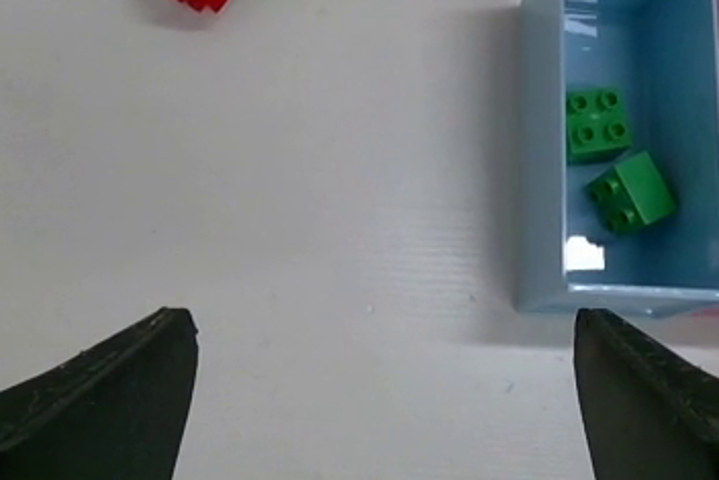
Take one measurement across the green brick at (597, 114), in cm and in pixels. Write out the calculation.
Real span ≈ 3.7 cm
Edge pixels: (596, 88), (600, 159)
Span in the image = √((600 − 596)² + (159 − 88)²) = 71 px
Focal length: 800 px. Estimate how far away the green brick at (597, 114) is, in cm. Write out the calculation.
Distance = focal length × real span / span in the image = 800 × 3.7 / 71 = 41.7 cm
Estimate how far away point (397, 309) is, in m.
0.38
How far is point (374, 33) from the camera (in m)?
0.41
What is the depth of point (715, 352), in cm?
39.7
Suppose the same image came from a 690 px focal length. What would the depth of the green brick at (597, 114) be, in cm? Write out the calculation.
Distance = focal length × real span / span in the image = 690 × 3.7 / 71 = 36.0 cm
